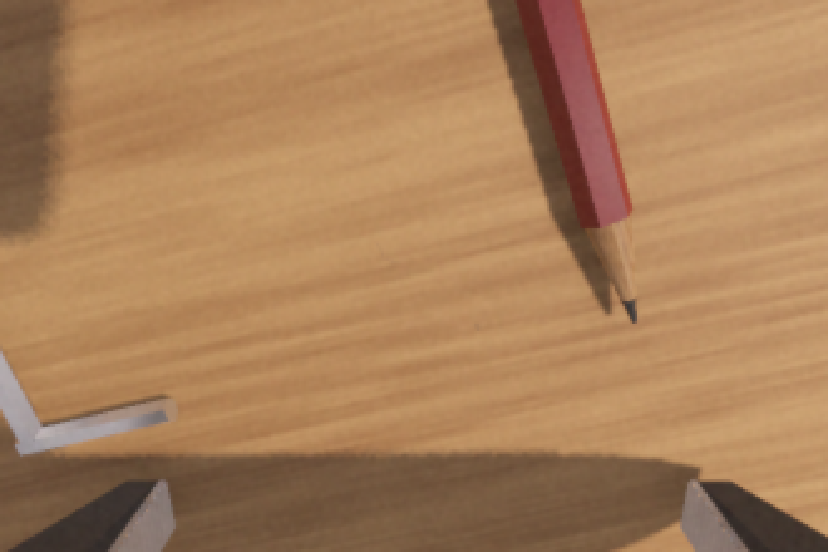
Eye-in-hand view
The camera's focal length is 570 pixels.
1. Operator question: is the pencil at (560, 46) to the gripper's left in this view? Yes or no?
No.
